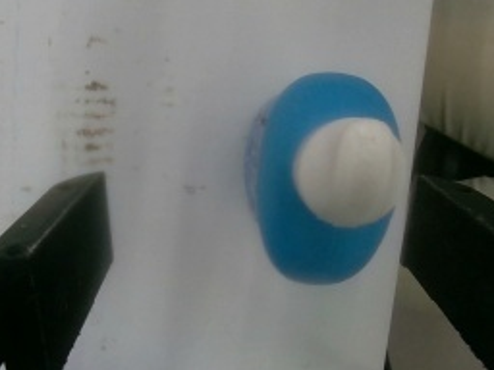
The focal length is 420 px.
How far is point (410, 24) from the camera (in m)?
0.30
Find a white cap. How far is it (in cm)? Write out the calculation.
Position in the image: (346, 172)
Endpoints: (294, 172), (402, 172)
Size in pixels = 402 - 294 = 108 px
Real size ≈ 3.1 cm
Distance from the camera = focal length × real size / size in pixels = 420 × 3.1 / 108 = 12.1 cm
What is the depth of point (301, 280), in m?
0.17
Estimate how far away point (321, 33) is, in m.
0.30
